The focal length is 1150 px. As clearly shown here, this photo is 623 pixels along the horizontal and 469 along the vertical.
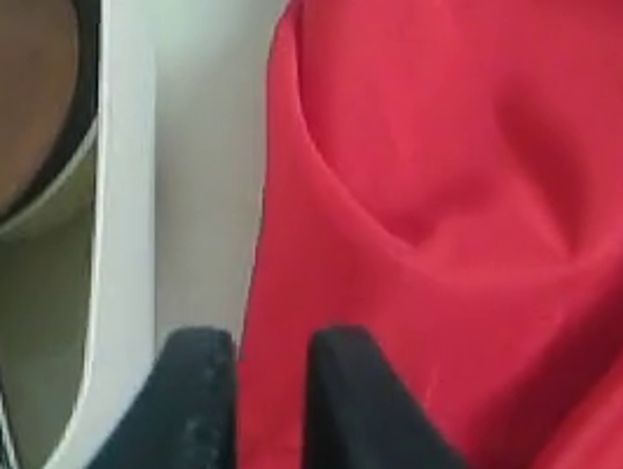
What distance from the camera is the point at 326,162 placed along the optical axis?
419 mm

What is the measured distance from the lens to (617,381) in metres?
0.395

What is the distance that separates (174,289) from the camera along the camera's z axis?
1.546 ft

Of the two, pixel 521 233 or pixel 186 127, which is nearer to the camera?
pixel 521 233

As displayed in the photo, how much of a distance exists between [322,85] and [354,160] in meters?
0.036

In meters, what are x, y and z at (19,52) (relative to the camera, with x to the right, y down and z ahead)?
(-0.108, -0.067, 0.421)

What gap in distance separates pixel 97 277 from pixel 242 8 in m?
0.215

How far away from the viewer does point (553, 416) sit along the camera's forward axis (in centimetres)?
40.5

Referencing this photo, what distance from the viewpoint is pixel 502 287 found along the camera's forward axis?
0.403 metres

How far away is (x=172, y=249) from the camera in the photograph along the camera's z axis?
18.72 inches

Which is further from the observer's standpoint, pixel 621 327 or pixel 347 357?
pixel 621 327

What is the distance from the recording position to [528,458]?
1.323ft

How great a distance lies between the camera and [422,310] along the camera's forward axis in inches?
15.88

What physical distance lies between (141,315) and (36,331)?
0.064m

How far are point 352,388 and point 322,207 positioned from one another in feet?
1.010

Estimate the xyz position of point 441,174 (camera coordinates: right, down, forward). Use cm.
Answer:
(4.7, -2.2, 42.3)

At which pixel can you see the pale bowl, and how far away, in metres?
(78,43), 0.417 metres

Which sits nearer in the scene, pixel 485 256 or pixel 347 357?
pixel 347 357

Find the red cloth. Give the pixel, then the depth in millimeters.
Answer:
(621,162), 423 millimeters
